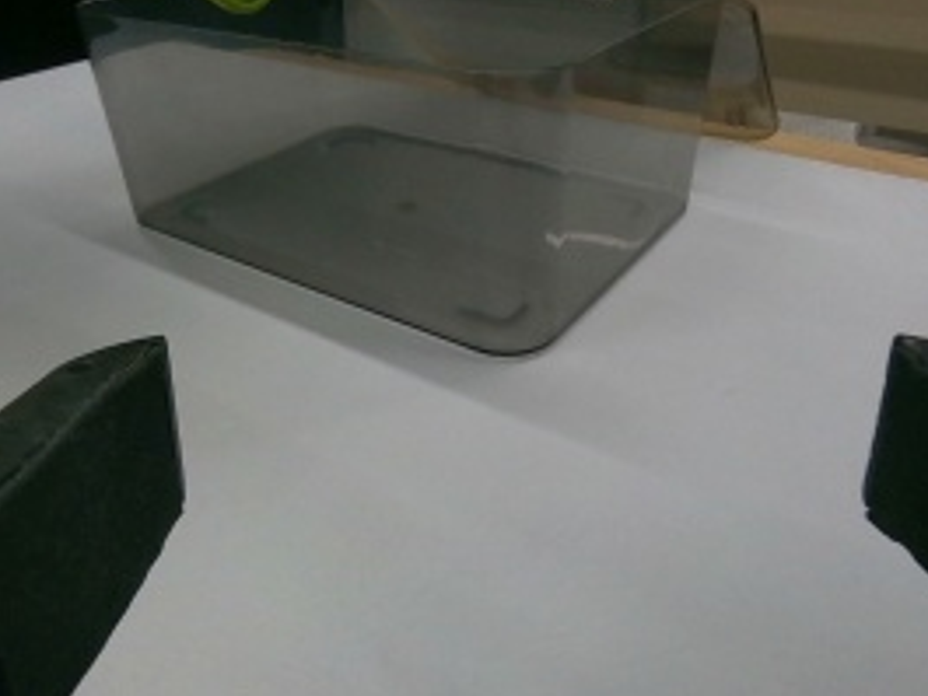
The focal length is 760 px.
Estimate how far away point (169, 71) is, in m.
0.291
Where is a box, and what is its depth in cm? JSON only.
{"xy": [411, 138], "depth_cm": 23.7}
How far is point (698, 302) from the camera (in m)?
0.290
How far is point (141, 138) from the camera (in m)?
0.323
